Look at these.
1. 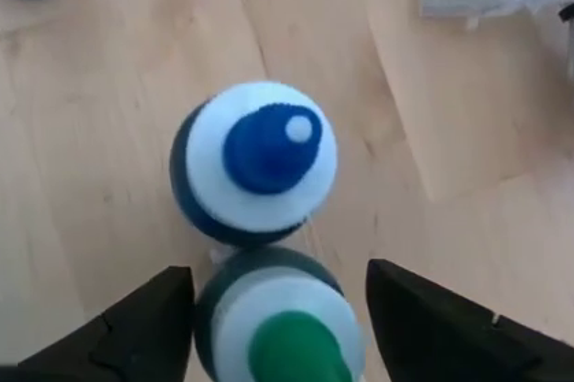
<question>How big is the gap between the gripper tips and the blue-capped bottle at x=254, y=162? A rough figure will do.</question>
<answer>About 4 centimetres.</answer>
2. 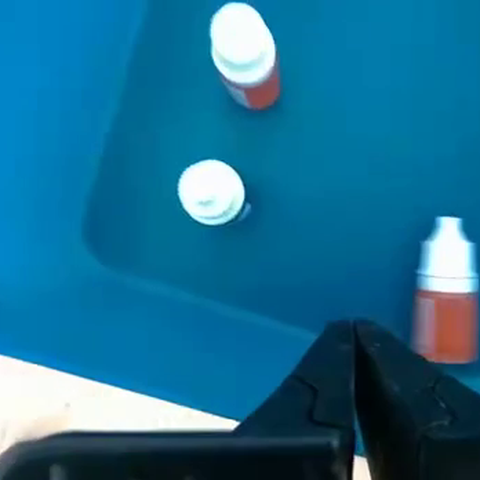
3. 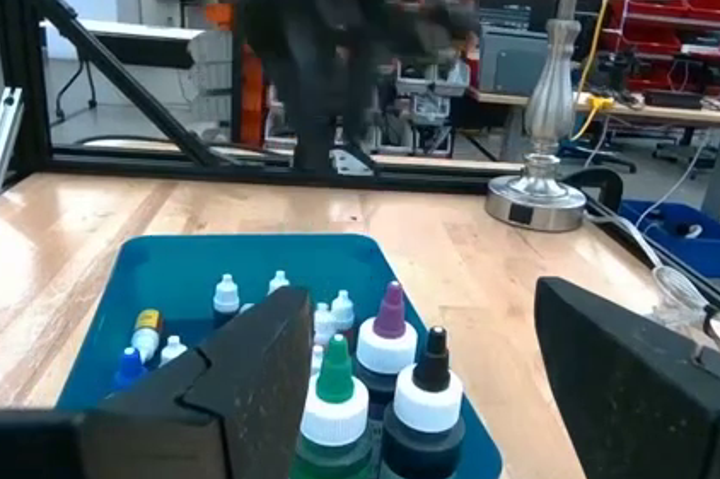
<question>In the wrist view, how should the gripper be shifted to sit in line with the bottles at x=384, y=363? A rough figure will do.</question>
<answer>0 centimetres left, 10 centimetres down.</answer>
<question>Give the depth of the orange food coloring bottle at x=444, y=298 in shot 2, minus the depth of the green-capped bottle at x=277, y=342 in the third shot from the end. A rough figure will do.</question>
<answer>8 centimetres.</answer>
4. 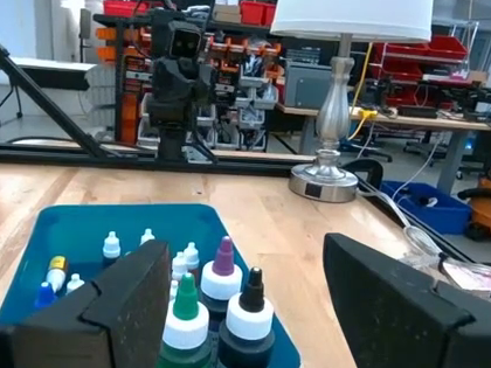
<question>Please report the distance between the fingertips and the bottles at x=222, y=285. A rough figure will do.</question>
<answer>About 15 centimetres.</answer>
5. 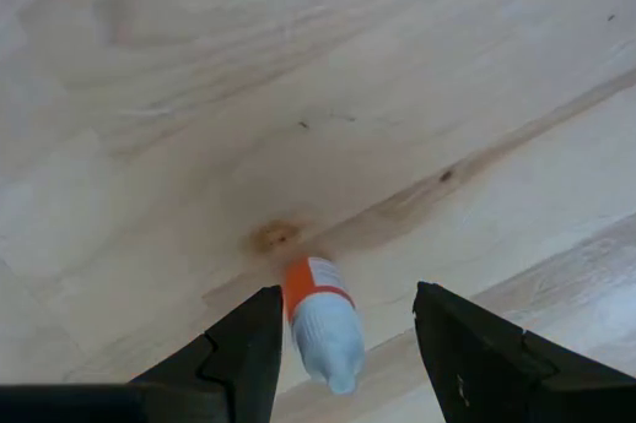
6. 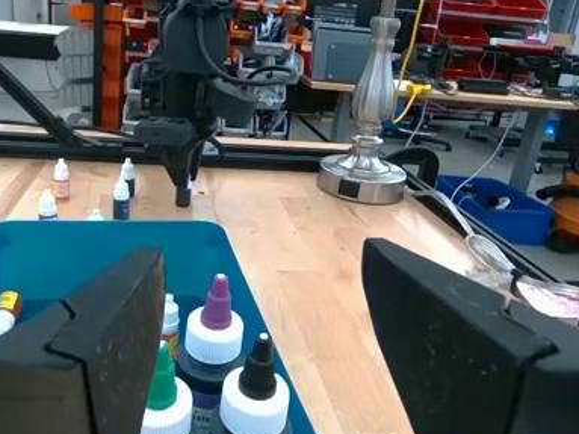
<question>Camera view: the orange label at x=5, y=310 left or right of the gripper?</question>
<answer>Left.</answer>
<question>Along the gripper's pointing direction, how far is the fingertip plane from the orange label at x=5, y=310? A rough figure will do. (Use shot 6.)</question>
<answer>About 20 centimetres.</answer>
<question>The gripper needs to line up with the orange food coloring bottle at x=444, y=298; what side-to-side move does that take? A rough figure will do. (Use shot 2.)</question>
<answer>4 centimetres right.</answer>
